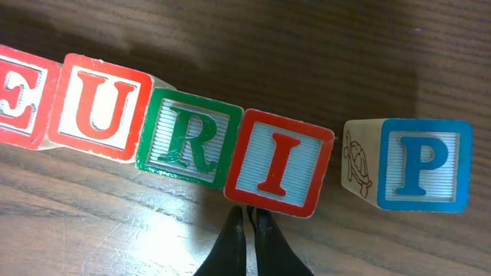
Suppose the block near column 406, row 158 gets carried past the cube near column 192, row 122 to its far side. Would it go left or right across the image?
Answer: Left
If the block near column 406, row 158 is struck on the side facing away from the cube near column 192, row 122, which way does it get knocked from the camera's view, left or right?
Answer: Left
